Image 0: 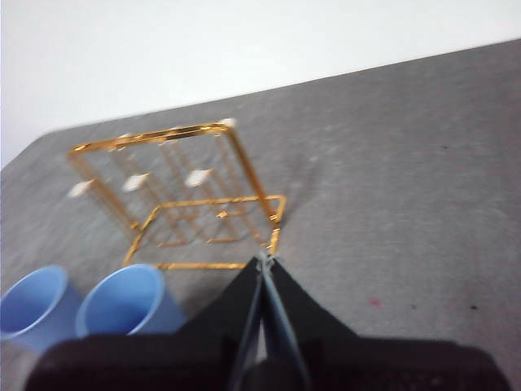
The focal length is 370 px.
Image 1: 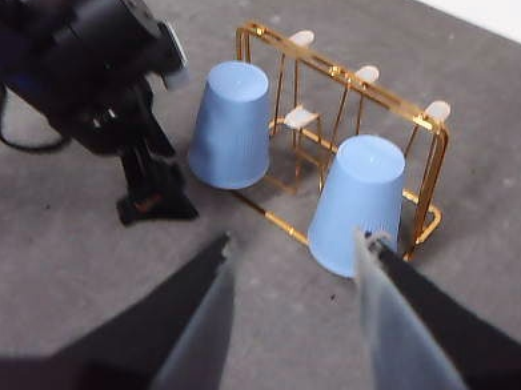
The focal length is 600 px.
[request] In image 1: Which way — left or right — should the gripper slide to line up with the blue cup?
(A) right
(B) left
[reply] (A)
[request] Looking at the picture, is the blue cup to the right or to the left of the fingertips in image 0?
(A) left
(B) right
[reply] (A)
